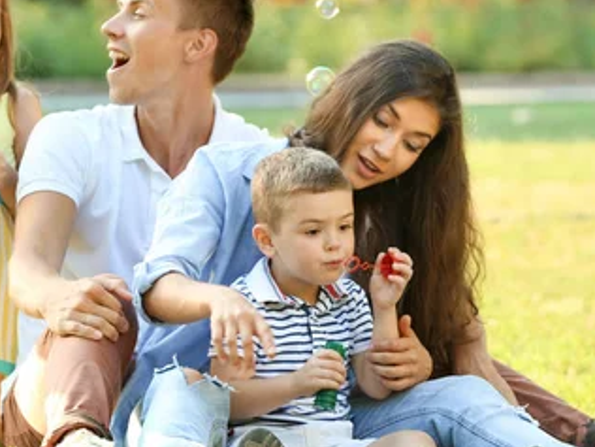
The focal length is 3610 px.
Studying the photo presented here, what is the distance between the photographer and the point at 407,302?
9118mm

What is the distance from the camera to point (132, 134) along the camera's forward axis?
932 cm

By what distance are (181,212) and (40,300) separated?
0.40 meters

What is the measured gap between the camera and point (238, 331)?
24.5 ft

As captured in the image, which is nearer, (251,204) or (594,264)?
(251,204)

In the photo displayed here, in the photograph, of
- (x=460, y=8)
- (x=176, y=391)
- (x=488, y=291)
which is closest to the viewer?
(x=176, y=391)

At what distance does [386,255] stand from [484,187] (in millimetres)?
15308

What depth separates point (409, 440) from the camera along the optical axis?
317 inches

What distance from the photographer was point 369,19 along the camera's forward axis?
46.9m

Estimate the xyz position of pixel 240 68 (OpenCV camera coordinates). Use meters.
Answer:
(-0.71, -1.92, 44.80)

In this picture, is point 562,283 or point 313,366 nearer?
point 313,366

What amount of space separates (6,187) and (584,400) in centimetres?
212

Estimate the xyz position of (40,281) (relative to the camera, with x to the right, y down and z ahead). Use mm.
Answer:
(-613, 139, 8617)

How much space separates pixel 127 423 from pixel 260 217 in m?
0.60

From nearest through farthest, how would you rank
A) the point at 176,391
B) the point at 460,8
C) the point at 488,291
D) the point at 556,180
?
1. the point at 176,391
2. the point at 488,291
3. the point at 556,180
4. the point at 460,8

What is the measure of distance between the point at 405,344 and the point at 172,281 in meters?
0.73

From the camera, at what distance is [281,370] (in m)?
8.10

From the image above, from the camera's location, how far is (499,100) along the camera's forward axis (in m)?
39.8

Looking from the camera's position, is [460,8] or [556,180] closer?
[556,180]

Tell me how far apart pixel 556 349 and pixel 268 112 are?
2251 centimetres

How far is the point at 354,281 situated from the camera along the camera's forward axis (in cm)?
878

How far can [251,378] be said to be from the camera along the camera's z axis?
26.3 ft

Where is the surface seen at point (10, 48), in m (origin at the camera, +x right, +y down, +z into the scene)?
(-0.82, -0.50, 10.34)
